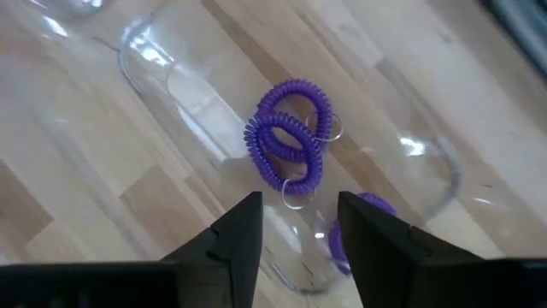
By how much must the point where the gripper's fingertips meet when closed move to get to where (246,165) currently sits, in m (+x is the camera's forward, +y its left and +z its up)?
(0.079, 0.030, 0.011)

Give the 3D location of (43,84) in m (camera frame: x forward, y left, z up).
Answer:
(0.192, 0.162, 0.049)

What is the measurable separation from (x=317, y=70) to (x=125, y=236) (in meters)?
0.174

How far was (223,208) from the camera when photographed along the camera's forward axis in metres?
0.189

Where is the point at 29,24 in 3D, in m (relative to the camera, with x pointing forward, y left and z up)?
(0.191, 0.170, 0.090)

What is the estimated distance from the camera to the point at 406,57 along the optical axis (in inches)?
7.18

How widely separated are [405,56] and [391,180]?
0.270ft

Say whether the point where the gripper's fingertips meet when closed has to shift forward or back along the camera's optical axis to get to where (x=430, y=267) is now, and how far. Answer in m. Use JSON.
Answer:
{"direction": "back", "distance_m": 0.053}

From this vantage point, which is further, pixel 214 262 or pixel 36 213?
pixel 36 213

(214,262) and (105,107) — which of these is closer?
(214,262)

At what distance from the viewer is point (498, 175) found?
0.182 meters

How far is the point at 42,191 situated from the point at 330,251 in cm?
20.5

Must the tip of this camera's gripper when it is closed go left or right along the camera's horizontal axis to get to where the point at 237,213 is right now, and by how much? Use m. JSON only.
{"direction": "left", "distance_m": 0.022}

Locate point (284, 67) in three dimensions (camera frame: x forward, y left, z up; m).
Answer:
(0.186, -0.006, 0.059)

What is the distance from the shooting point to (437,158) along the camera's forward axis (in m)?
0.183

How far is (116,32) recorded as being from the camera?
18.9 centimetres

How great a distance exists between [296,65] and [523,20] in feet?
0.490

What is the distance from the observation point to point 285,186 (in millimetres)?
174

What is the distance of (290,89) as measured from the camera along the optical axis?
172 millimetres

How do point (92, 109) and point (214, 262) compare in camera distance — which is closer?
point (214, 262)

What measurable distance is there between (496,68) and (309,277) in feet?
0.607

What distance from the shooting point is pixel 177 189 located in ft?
0.625

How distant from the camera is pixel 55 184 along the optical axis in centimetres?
19.3

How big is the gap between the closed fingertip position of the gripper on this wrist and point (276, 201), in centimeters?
8.1

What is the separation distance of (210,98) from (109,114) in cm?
7.1
